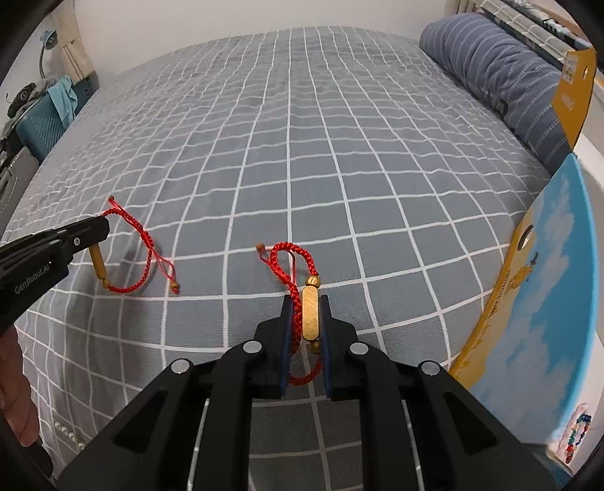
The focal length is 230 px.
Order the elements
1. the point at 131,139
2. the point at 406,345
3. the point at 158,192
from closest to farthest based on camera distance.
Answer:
the point at 406,345 → the point at 158,192 → the point at 131,139

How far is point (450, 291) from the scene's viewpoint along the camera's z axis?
0.493ft

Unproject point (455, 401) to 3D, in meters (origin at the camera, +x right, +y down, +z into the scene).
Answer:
(0.042, 0.045, 0.046)

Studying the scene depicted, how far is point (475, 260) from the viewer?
163 mm

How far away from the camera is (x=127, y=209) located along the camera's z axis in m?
0.205

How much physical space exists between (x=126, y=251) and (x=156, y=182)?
0.099 meters

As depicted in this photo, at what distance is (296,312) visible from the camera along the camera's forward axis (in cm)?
11.1

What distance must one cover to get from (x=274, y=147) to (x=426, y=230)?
0.187 meters

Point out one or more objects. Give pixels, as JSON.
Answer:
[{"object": "beaded bracelet", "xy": [577, 434]}]

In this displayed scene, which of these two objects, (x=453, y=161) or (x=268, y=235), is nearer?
(x=268, y=235)

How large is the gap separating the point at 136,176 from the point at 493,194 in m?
0.454

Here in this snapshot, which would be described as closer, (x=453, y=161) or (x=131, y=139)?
(x=453, y=161)

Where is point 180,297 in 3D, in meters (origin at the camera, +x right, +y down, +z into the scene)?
(-0.093, 0.037, 0.149)

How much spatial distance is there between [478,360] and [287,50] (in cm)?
80.7

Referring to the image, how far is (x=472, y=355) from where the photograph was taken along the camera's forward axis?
0.365 feet

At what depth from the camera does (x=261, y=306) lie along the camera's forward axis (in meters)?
0.148

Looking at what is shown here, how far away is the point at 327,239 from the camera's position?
0.178 m

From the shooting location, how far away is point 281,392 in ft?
0.199
